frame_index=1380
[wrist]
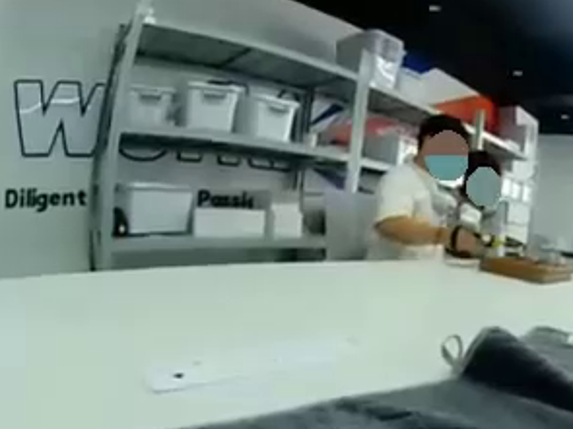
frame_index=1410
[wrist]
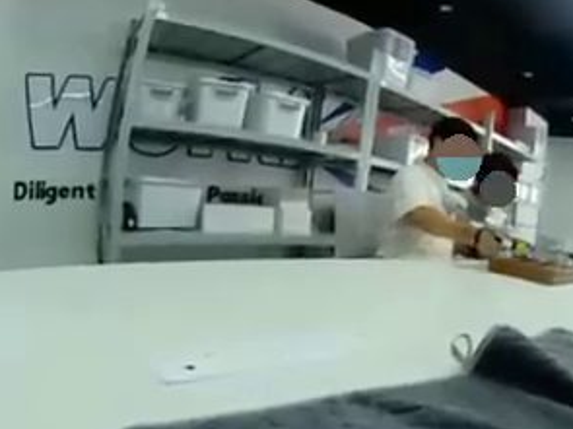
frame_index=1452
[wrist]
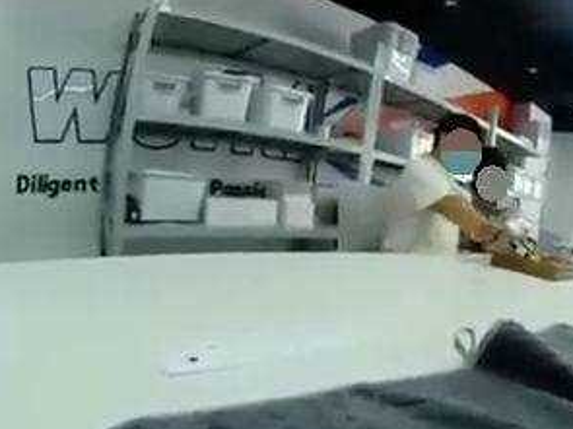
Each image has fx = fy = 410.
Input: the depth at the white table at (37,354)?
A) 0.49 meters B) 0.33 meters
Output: B) 0.33 meters
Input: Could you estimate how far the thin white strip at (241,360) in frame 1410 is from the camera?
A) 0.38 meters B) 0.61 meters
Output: A) 0.38 meters
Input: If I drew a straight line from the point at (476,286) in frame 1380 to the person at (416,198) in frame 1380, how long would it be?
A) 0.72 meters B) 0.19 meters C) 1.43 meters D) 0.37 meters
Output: A) 0.72 meters
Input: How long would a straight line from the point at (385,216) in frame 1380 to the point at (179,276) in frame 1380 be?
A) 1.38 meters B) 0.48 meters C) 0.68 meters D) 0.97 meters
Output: D) 0.97 meters
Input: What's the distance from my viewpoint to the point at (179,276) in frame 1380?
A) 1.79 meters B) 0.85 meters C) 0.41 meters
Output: B) 0.85 meters
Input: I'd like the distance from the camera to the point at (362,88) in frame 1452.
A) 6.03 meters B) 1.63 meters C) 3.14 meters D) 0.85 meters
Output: C) 3.14 meters
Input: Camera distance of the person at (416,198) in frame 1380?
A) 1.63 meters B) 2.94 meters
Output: A) 1.63 meters
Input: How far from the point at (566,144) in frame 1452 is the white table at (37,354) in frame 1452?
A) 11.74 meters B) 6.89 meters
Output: B) 6.89 meters
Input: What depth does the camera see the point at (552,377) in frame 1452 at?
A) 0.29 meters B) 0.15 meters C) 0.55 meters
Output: A) 0.29 meters
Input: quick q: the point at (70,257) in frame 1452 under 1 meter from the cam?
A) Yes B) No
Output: B) No
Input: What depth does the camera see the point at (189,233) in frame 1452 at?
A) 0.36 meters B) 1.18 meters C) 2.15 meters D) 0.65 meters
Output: C) 2.15 meters
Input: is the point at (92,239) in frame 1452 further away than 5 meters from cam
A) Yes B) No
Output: B) No
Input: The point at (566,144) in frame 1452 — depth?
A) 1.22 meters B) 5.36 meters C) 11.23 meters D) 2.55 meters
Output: B) 5.36 meters
